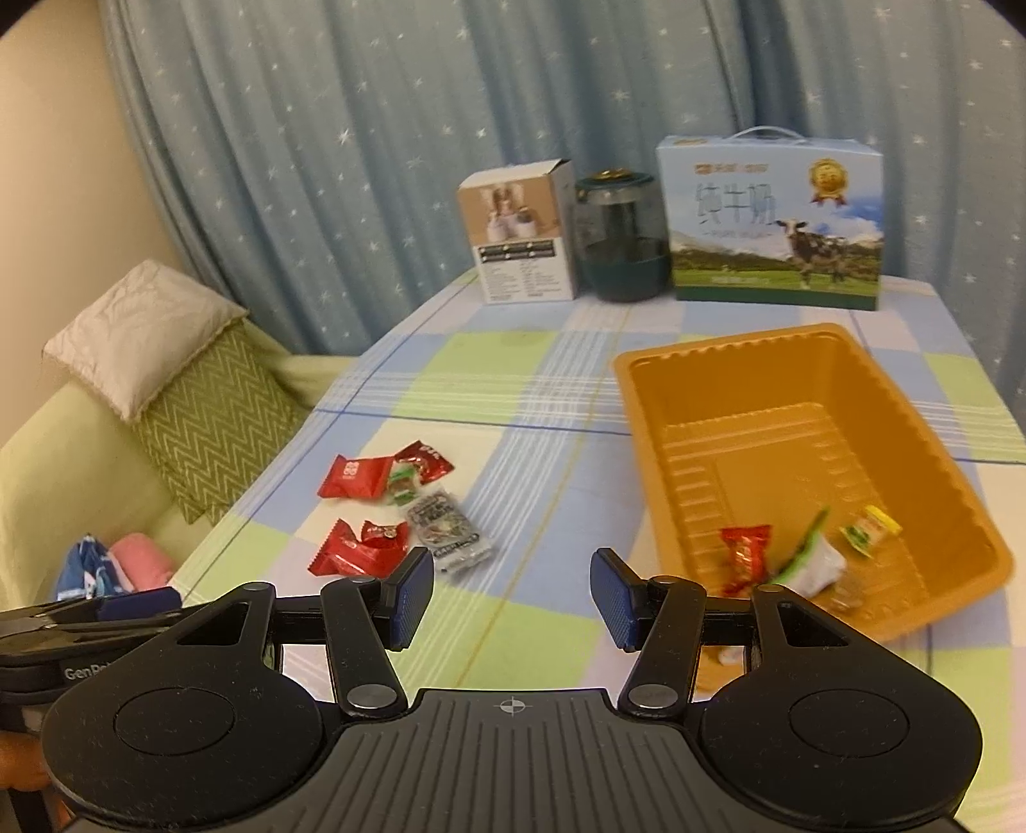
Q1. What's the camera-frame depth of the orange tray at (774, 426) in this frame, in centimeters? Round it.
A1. 36

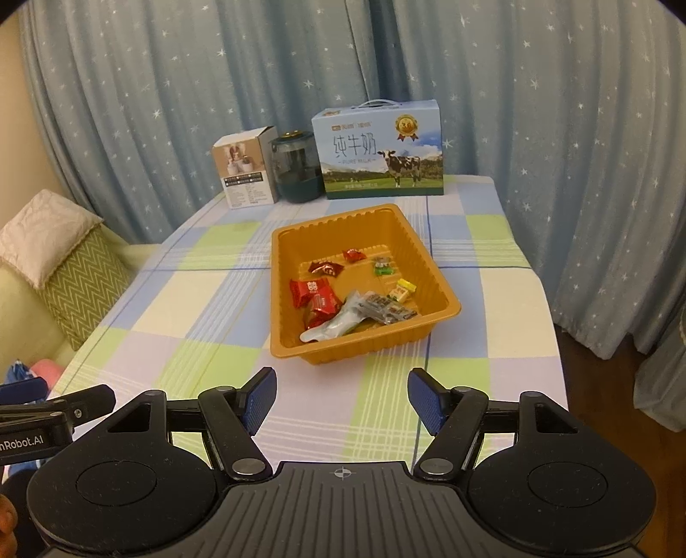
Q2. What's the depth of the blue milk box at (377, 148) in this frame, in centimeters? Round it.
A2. 63

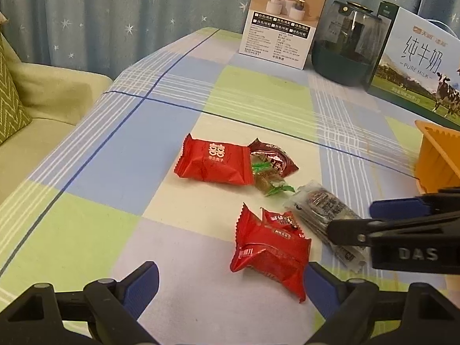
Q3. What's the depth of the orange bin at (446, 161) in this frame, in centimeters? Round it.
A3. 26

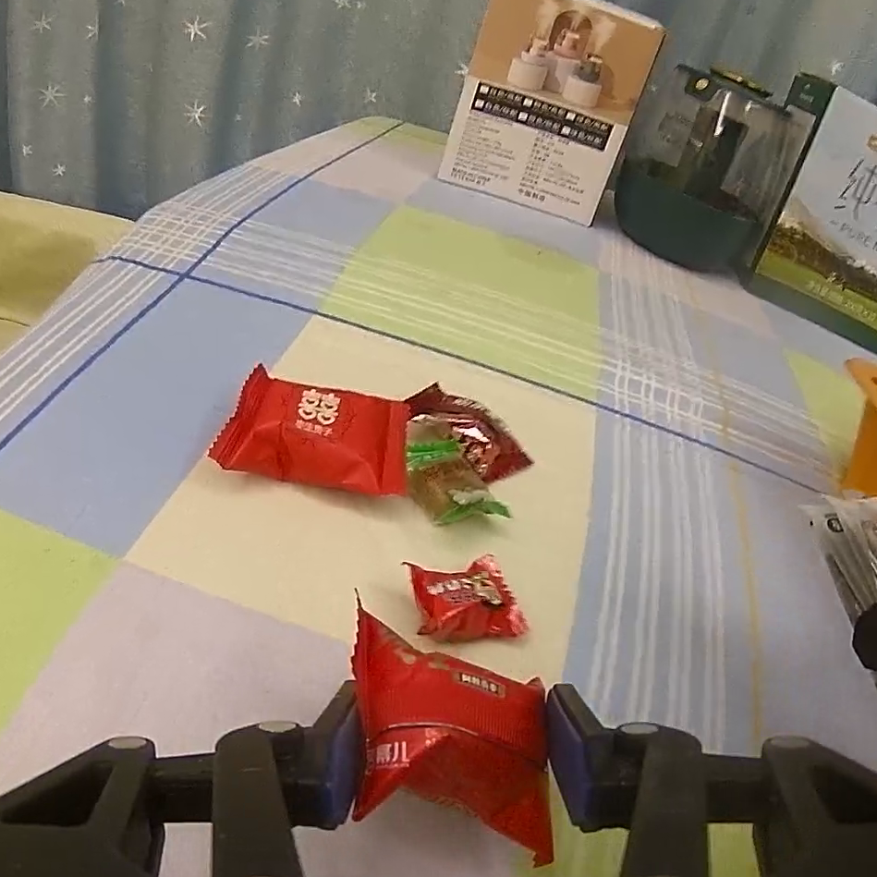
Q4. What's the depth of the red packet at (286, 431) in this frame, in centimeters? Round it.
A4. 23

